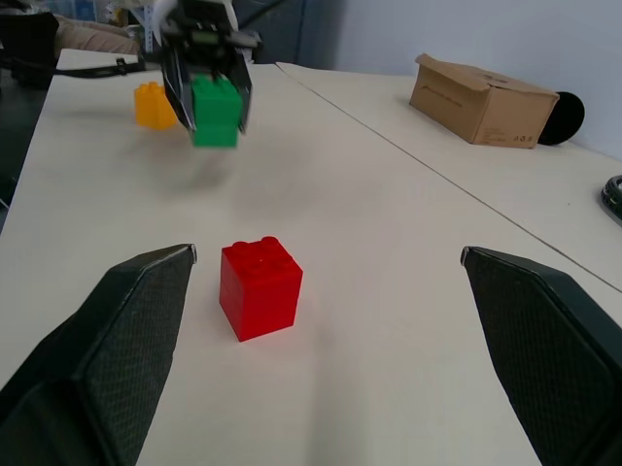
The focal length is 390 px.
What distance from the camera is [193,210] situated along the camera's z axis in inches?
10.73

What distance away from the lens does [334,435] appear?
15.1 centimetres

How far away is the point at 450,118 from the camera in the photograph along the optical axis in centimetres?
58.9

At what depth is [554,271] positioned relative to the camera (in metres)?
0.073

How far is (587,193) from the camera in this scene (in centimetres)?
44.2

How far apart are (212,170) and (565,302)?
301 millimetres

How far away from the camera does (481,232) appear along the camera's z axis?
1.049 ft

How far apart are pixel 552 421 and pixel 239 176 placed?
29.3cm

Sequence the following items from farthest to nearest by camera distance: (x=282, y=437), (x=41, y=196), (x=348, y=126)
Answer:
(x=348, y=126) > (x=41, y=196) > (x=282, y=437)

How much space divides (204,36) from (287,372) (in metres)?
0.237

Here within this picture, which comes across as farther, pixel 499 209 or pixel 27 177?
pixel 499 209

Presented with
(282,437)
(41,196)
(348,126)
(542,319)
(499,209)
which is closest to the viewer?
(542,319)

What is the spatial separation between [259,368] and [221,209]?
0.456ft

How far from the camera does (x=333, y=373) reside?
176 mm

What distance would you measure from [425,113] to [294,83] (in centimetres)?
23.4

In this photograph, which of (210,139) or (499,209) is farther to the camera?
(499,209)

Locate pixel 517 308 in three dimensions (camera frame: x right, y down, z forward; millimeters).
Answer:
(42, 15, 76)

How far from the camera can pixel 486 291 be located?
8.9 cm

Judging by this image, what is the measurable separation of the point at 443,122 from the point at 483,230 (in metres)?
0.335

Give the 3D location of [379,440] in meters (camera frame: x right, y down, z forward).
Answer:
(0.029, 0.083, 0.152)

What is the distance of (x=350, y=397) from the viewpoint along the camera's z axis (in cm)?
16.6

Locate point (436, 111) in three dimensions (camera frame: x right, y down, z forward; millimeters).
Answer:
(211, -194, 621)

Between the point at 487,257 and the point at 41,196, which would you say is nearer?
the point at 487,257
